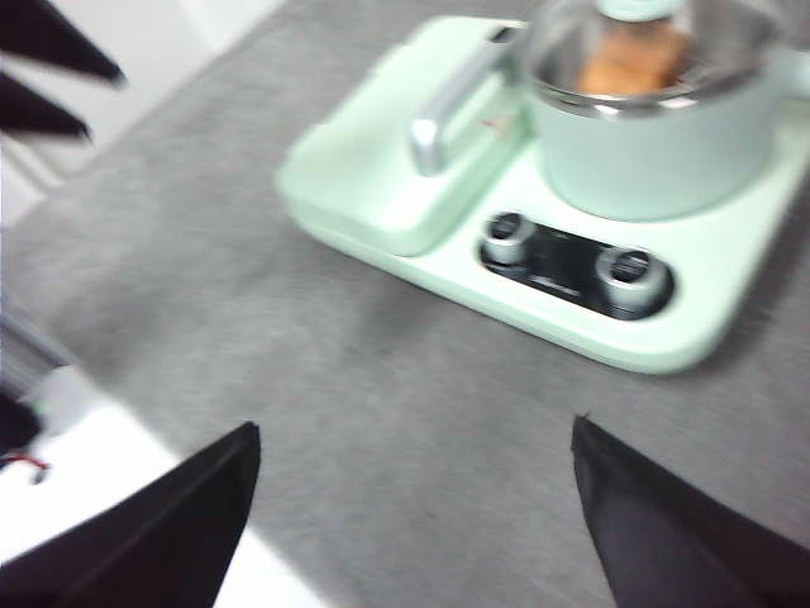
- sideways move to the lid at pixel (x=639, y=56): right 13.4 cm
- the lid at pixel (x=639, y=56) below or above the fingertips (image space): above
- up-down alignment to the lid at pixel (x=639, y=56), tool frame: up 8.5 cm
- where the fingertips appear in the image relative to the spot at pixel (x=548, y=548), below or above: above
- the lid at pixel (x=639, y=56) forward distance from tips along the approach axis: 26.8 cm
